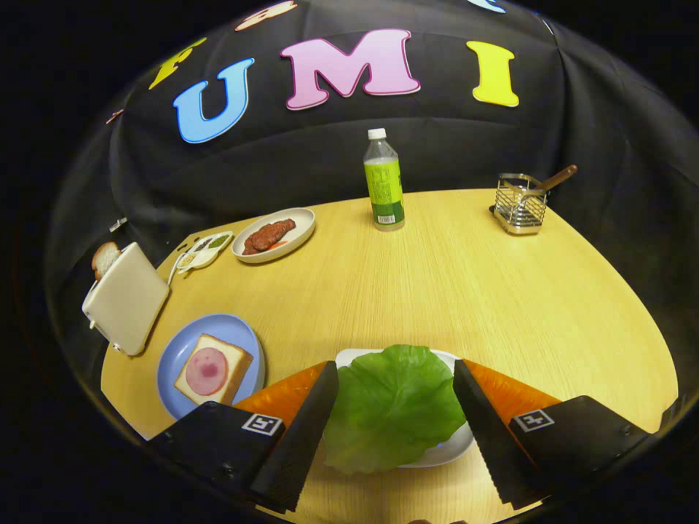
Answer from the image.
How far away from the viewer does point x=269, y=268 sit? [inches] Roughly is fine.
18 in.

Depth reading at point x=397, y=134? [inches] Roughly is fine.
22 in.

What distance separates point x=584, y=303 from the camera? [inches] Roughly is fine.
8 in.

